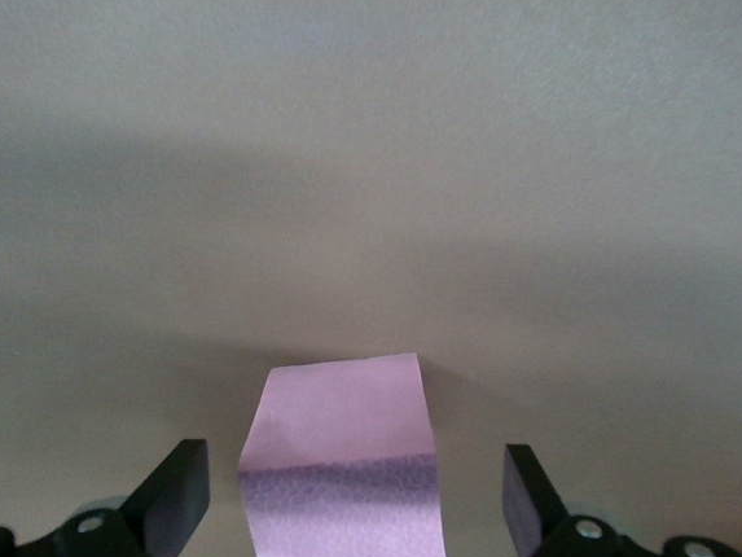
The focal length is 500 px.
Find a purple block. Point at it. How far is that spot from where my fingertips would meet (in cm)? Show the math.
Where the fingertips would meet: at (357, 468), depth: about 16.4 cm
Purple block: at (339, 490), depth: about 14.0 cm
Forward = object depth - fingertip depth = 14.0 - 16.4 = -2.4 cm
Right of the fingertips: about -0.3 cm
Down from the fingertips: about -0.3 cm
Total distance = sqrt(forward^2 + right^2 + down^2) = sqrt((-2.4)^2 + (-0.3)^2 + (-0.3)^2) = 2.4 cm
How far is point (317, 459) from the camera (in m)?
0.14
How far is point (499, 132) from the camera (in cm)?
17.3
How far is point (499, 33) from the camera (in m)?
0.16
